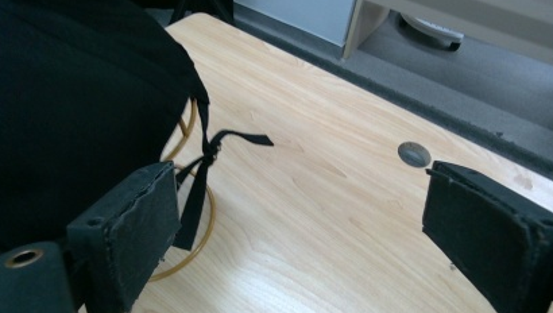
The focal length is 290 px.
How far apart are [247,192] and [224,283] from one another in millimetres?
117

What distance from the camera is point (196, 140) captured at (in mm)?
439

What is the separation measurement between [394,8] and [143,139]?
1.438m

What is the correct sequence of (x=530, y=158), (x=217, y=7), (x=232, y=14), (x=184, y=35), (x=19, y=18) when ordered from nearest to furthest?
(x=19, y=18)
(x=184, y=35)
(x=530, y=158)
(x=217, y=7)
(x=232, y=14)

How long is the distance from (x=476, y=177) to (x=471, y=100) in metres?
1.678

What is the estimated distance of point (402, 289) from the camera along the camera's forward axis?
32.7 centimetres

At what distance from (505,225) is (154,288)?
0.332 meters

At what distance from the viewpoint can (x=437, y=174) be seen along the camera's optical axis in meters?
0.084

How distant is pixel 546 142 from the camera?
1.304 m

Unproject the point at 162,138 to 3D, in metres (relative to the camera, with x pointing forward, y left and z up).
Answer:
(0.185, 0.072, 0.012)

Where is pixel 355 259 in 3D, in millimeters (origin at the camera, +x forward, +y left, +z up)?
(343, -92, -121)

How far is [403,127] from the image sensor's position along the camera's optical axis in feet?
1.570

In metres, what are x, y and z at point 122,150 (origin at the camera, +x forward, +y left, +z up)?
(0.169, 0.090, 0.004)

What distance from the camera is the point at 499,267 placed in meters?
0.065

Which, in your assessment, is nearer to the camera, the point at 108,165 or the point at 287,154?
the point at 108,165

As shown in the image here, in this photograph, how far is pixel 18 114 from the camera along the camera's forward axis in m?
0.140

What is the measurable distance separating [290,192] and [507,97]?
1623mm

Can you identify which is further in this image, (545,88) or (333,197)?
(545,88)

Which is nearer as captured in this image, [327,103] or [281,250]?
[281,250]

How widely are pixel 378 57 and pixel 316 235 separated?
1.523 meters

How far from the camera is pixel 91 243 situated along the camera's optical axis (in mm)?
57

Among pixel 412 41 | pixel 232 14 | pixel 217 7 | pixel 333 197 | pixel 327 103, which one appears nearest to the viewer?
pixel 333 197

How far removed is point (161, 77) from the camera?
18.4cm
